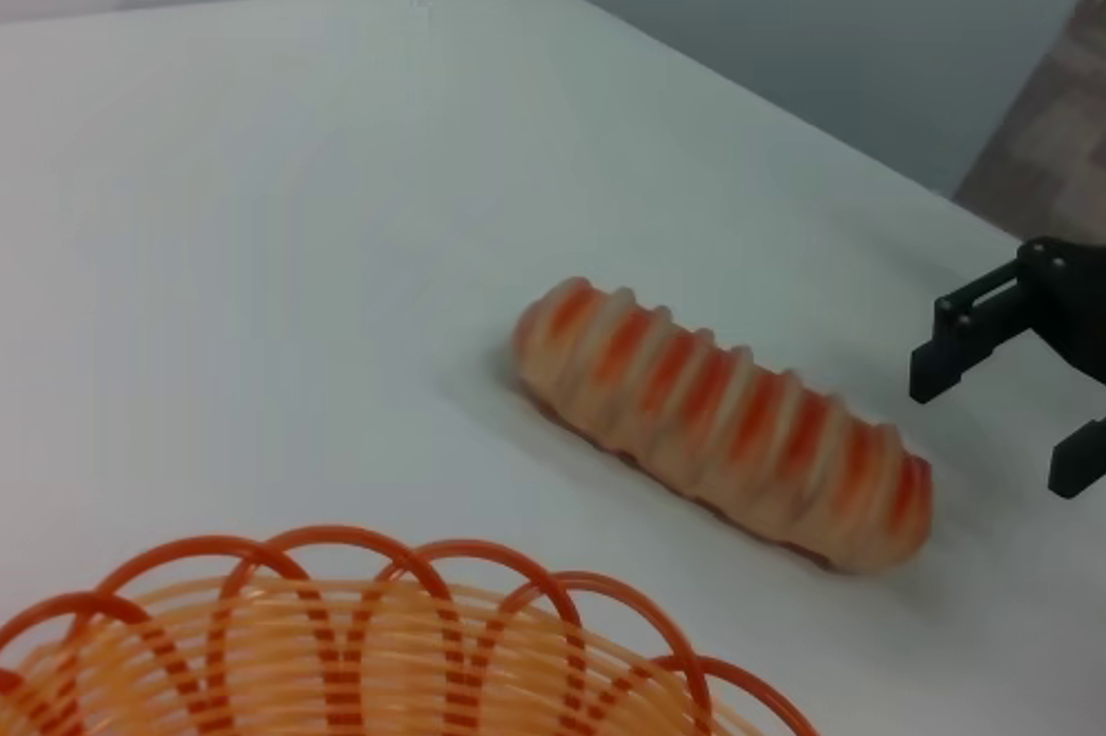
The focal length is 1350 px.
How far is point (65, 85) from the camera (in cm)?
50.0
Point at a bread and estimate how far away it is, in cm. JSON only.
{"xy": [730, 427], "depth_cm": 41.6}
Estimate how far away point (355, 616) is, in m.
0.277
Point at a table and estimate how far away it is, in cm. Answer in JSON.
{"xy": [460, 103], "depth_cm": 64.3}
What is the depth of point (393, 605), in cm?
28.0
